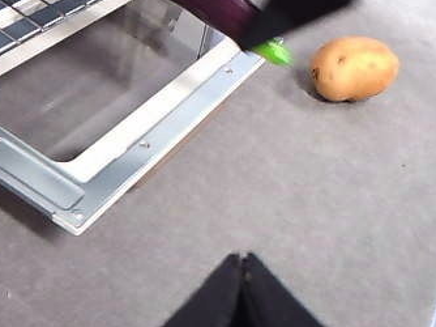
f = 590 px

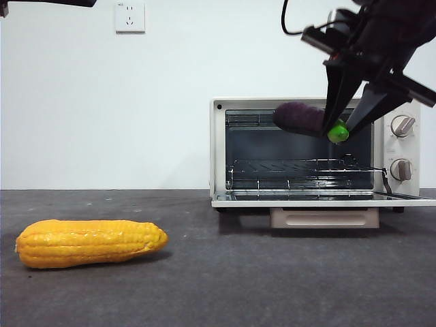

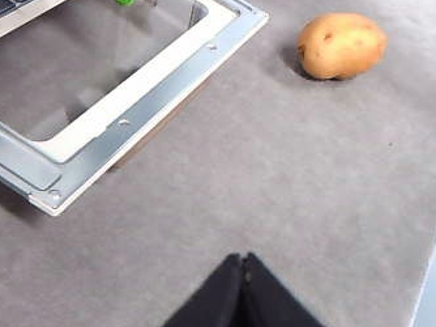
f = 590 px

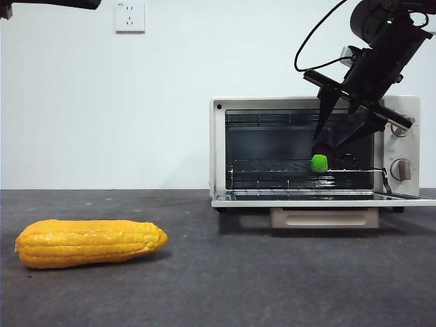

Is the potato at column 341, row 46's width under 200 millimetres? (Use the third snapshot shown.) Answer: yes
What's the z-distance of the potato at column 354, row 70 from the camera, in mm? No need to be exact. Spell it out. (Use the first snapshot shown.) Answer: five hundred sixty-two millimetres
